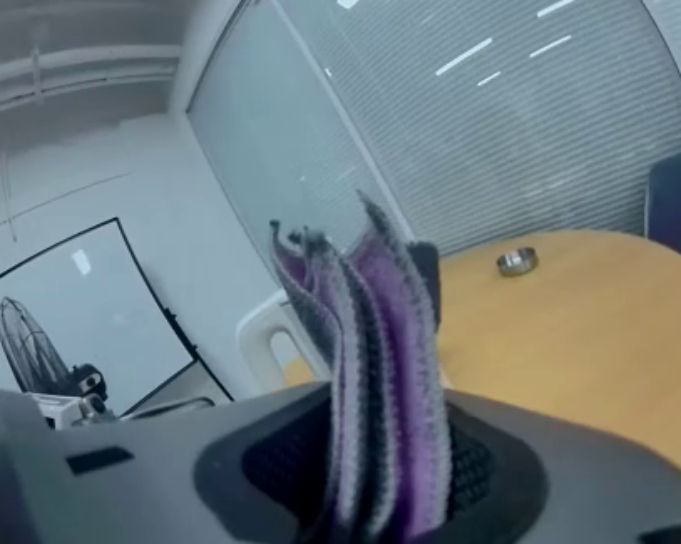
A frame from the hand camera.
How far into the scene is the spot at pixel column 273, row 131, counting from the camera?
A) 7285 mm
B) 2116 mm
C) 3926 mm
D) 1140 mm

D

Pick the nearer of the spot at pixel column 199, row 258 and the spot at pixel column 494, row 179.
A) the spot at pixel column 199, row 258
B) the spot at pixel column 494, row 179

B

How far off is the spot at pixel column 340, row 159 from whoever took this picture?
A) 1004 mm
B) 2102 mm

A

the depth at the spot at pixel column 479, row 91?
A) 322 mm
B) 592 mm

B

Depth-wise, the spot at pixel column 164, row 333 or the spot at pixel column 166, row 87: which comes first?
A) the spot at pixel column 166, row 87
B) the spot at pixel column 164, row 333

B

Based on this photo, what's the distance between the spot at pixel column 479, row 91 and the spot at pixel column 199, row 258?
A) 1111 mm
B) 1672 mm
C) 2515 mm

B

